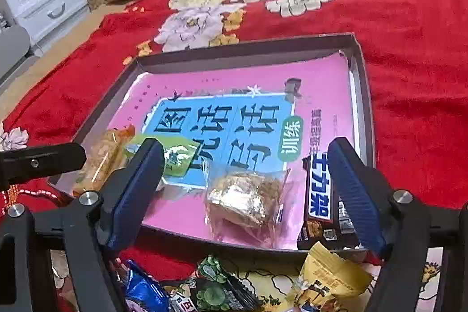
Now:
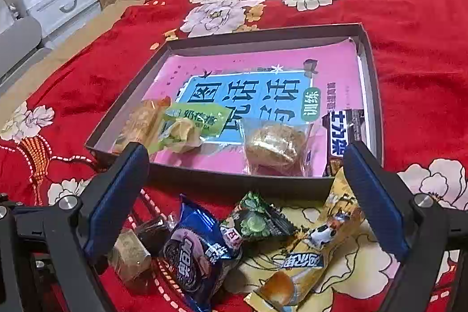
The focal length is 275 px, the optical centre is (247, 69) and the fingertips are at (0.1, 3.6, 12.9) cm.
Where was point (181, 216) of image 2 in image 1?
[129, 284]
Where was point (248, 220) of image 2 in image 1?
[205, 291]
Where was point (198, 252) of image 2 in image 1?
out of view
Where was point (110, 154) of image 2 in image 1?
[70, 196]
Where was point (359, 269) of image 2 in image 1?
out of view
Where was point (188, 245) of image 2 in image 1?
out of view
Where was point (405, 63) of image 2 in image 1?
[406, 82]
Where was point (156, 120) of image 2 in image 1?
[117, 155]
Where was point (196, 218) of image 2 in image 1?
[144, 288]
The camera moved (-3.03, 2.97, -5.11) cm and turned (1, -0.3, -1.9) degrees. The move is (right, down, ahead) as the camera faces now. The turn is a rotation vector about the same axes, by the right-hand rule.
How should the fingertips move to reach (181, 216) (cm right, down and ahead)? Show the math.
In image 1: (129, 284)
Lens distortion: too large to triangulate
Depth ≈ 16.6 cm
Right of the camera ≈ -4.5 cm
Down from the camera ≈ 10.1 cm
Offset = (right, down, depth) - fingertips = (-4.5, 10.1, 16.6) - (0.1, 3.6, 12.9) = (-4.6, 6.5, 3.7) cm
Between the fingers? no
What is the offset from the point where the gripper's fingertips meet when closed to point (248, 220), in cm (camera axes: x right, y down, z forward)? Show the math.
In image 1: (205, 291)
Lens distortion: too large to triangulate
Depth ≈ 17.6 cm
Right of the camera ≈ 0.0 cm
Down from the camera ≈ 10.8 cm
Offset = (right, down, depth) - fingertips = (0.0, 10.8, 17.6) - (0.1, 3.6, 12.9) = (-0.1, 7.2, 4.7) cm
Between the fingers? no
